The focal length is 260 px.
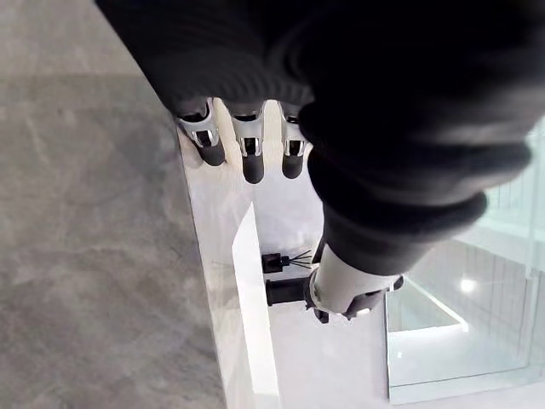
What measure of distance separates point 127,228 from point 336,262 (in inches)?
3.40

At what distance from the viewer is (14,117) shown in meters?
0.091

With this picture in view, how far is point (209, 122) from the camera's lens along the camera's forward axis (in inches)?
4.12

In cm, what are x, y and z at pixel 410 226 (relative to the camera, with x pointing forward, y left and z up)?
(7.3, -3.7, -0.3)

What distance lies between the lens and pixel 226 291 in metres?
0.146

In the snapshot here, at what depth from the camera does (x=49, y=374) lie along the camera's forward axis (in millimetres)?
121

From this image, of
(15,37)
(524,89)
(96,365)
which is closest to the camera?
(524,89)

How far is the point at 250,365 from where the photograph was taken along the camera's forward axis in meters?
0.188

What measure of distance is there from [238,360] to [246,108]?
14.2 cm

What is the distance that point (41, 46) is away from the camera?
0.087 metres

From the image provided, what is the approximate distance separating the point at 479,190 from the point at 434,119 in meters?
0.029

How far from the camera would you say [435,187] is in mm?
65

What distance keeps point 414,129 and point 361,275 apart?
0.065 m

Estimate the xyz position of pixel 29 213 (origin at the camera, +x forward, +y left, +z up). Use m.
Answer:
(0.099, 0.096, 0.000)

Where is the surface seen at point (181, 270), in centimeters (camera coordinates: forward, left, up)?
(11.7, 4.5, -2.6)

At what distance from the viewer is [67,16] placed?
0.086 meters

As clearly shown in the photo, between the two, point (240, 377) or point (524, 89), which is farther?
point (240, 377)

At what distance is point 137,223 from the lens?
105mm

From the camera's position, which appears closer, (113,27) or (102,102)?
(113,27)

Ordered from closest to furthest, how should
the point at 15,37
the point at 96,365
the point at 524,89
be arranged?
the point at 524,89, the point at 15,37, the point at 96,365

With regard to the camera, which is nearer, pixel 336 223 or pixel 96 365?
pixel 336 223

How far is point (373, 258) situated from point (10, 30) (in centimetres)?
14.7

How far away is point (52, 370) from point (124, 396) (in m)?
0.036
